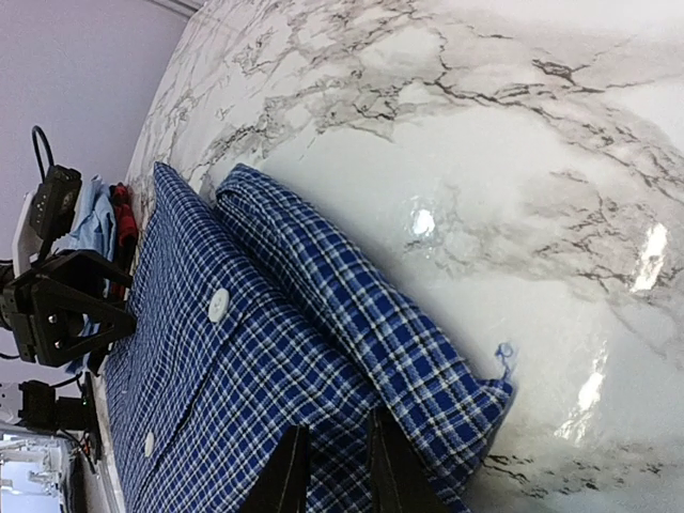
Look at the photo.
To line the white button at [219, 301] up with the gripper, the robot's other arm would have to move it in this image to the right.
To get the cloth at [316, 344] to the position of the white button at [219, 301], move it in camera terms 0.038 m left, 0.008 m up and 0.032 m forward.
